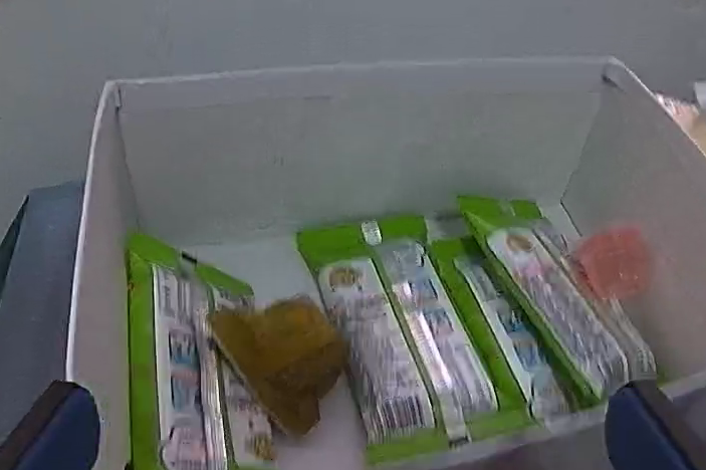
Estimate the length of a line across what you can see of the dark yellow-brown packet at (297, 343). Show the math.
True size ≈ 4.9 cm
Opposite edges: (244, 382), (331, 319)
Size in pixels = √((331 - 244)² + (382 - 319)²) = 107 px
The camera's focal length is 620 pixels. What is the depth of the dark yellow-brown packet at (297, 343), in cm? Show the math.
Depth = focal length · true size / size in pixels = 620 · 4.9 / 107 = 28.4 cm
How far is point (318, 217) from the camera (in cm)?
36.5
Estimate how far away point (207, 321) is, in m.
0.276
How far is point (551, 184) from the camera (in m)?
0.395
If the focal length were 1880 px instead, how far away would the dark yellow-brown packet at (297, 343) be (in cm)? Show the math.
Depth = focal length · true size / size in pixels = 1880 · 4.9 / 107 = 86.1 cm
